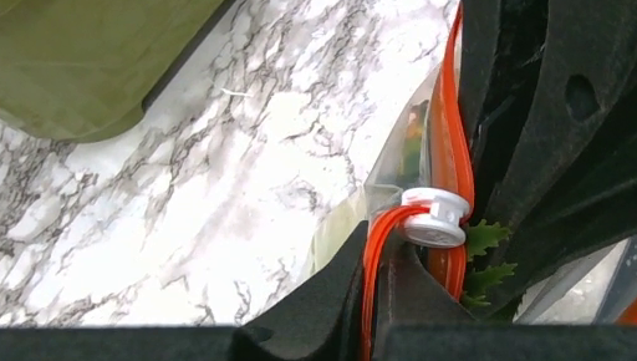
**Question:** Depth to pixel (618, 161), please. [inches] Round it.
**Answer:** 5 in

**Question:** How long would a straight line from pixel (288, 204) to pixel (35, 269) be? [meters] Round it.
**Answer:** 0.18 m

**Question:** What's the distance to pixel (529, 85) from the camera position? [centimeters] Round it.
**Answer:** 12 cm

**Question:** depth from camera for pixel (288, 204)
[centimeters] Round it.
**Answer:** 39 cm

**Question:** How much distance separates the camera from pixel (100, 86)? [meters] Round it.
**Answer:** 0.36 m

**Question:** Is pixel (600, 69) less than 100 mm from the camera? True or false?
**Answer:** true

